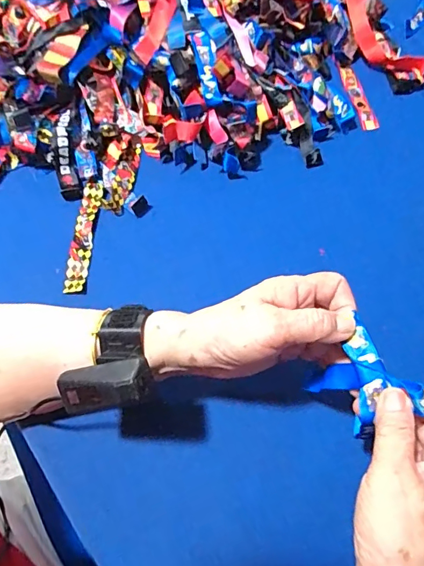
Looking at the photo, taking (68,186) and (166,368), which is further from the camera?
(68,186)

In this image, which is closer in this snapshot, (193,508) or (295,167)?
(193,508)

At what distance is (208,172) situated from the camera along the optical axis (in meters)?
0.513

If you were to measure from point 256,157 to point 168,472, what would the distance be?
1.154 feet

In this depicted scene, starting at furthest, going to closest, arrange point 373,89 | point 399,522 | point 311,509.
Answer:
point 373,89 > point 311,509 > point 399,522

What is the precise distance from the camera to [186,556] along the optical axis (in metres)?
0.324

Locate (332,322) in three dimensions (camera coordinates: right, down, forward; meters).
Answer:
(0.086, 0.028, 0.296)

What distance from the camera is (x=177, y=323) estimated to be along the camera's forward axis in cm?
32.2

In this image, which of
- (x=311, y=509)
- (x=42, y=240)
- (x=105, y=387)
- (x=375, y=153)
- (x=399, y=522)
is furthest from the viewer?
(x=375, y=153)

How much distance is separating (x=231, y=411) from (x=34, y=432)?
173mm

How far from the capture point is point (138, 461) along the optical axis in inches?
14.31

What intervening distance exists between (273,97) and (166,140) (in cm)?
13.9

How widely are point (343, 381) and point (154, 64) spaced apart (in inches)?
15.70

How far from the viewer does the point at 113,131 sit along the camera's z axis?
1.683ft

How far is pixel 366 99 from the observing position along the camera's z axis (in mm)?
564

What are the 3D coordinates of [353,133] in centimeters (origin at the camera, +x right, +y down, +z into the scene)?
(17.6, -18.3, 53.7)

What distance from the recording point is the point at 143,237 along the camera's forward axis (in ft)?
1.580

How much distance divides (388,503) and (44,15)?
592 millimetres

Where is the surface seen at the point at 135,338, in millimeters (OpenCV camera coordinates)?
(-57, 42, 326)

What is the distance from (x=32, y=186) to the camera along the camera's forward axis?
505 mm

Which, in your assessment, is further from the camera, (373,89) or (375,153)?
(373,89)

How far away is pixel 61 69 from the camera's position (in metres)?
0.496

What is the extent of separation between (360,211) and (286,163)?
104 millimetres
